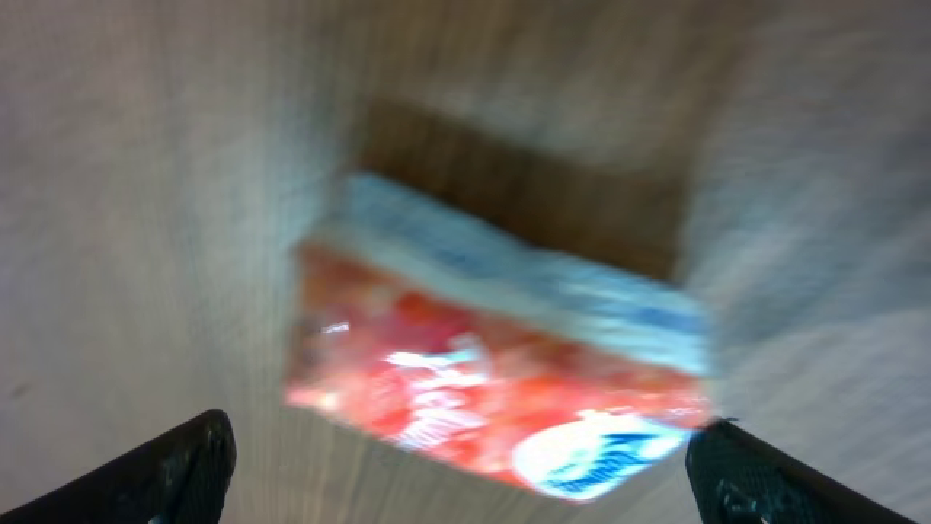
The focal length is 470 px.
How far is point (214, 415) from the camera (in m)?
0.088
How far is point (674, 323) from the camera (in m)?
0.080
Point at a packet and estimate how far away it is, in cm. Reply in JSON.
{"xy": [496, 351], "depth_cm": 7.2}
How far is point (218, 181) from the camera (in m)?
0.104
